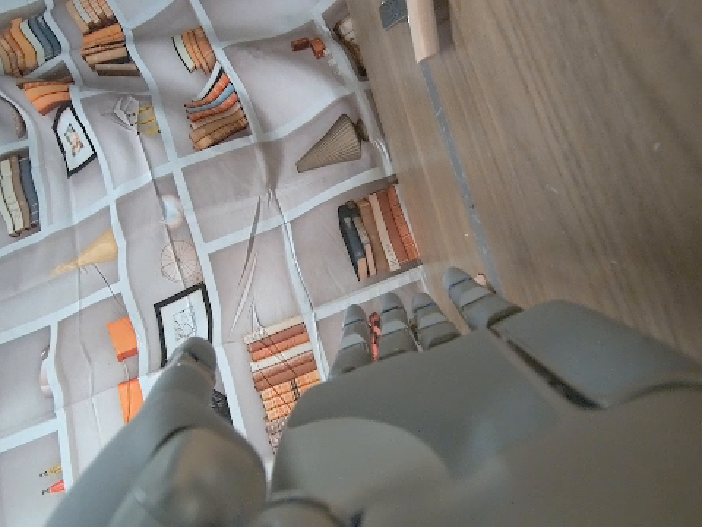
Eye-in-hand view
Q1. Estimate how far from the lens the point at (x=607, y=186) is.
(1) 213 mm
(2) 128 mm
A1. 2

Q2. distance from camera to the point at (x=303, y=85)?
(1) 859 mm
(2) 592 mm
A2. 2

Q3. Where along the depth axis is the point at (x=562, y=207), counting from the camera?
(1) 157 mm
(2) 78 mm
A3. 1

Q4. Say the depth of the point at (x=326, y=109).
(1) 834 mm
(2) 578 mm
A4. 2

